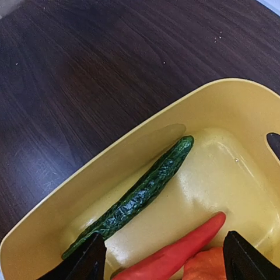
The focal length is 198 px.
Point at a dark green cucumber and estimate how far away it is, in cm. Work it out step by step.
Location: (140, 195)
Edges: (124, 194), (140, 211)
Size in the image = √((140 − 124)² + (211 − 194)²) = 23 px
Physical size ≈ 2.6 cm
Distance from the camera = focal length × physical size ÷ size in the image = 198 × 2.6 ÷ 23 = 22.4 cm
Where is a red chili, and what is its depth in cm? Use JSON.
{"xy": [175, 251], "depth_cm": 19.5}
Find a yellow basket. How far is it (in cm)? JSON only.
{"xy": [146, 125], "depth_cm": 13.5}
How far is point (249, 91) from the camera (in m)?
0.138
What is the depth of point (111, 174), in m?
0.180
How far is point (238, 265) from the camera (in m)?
0.070
